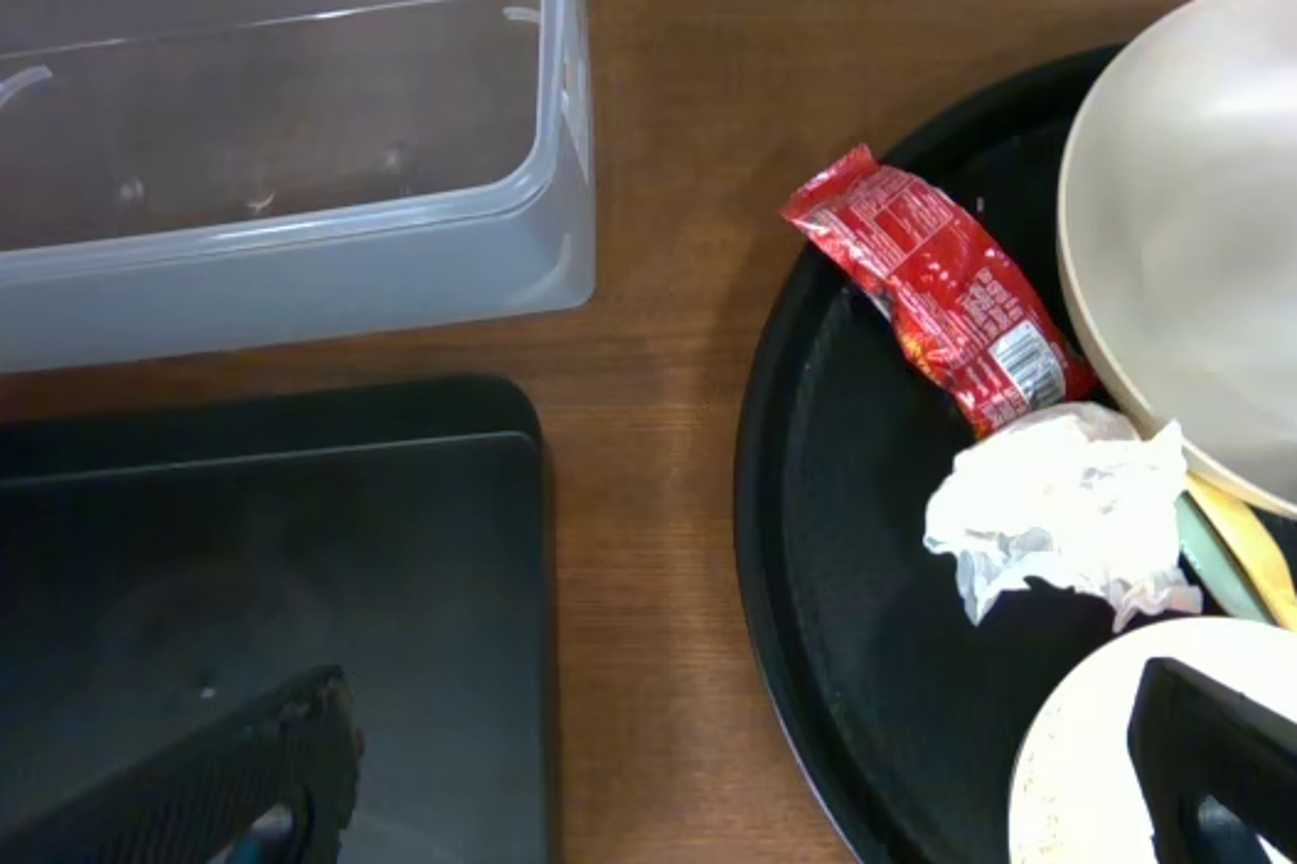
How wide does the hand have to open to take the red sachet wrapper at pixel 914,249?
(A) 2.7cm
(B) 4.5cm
(B)
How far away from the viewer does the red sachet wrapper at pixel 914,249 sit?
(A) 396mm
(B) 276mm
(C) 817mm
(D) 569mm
(B)
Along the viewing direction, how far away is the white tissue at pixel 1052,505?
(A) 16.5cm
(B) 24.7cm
(B)
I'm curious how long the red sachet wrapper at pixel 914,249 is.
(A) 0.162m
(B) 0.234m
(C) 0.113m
(C)
